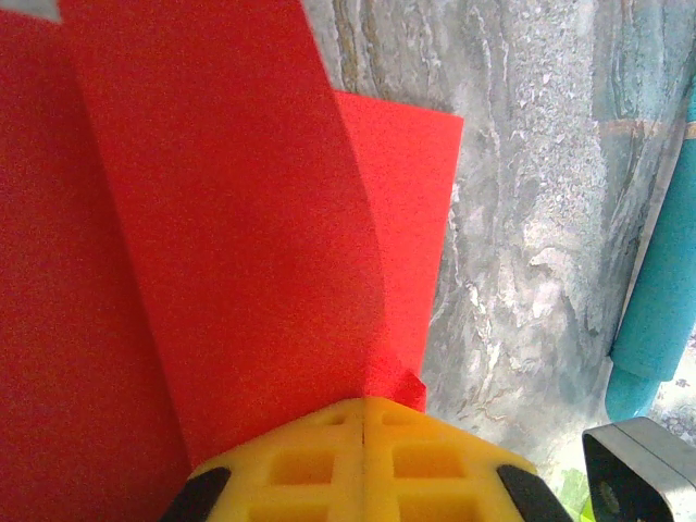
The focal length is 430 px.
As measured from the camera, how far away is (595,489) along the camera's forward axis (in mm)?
152

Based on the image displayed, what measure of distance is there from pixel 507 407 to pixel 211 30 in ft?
0.507

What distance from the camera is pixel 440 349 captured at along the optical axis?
0.371 ft

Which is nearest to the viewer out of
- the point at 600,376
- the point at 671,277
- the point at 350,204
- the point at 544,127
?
the point at 350,204

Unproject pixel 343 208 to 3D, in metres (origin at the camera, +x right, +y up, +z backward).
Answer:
(-0.002, 0.009, -0.074)

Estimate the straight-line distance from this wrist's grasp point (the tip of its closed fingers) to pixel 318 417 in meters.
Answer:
0.016

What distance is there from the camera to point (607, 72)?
14.6 cm

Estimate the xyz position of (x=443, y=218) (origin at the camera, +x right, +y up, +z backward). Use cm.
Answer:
(2.0, 1.0, -9.6)

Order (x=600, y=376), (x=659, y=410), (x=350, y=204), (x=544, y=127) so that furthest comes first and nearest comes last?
(x=659, y=410)
(x=600, y=376)
(x=544, y=127)
(x=350, y=204)

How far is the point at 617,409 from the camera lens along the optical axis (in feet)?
0.828

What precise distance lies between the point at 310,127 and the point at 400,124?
0.022 meters

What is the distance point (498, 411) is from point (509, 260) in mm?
60

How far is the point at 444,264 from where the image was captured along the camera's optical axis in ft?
0.342

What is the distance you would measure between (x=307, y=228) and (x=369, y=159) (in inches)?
0.70

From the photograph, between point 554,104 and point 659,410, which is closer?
point 554,104

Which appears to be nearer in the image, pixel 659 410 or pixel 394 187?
pixel 394 187

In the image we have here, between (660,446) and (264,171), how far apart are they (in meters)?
0.149

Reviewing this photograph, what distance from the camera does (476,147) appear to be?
0.101 meters

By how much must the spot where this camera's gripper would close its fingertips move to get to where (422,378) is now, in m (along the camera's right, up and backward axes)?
(0.017, 0.005, -0.018)

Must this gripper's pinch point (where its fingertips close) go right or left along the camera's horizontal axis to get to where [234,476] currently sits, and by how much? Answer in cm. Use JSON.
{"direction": "left", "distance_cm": 1.9}

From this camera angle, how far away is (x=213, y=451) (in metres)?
0.069

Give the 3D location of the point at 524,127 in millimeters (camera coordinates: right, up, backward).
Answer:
(46, 36, -115)

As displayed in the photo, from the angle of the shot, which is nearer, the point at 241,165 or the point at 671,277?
the point at 241,165

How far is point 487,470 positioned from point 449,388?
0.061 metres

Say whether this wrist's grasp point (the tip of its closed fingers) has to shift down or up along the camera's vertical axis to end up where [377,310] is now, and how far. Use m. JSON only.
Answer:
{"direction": "up", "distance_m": 0.025}

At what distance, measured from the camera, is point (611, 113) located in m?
0.158

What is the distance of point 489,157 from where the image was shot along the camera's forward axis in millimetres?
106
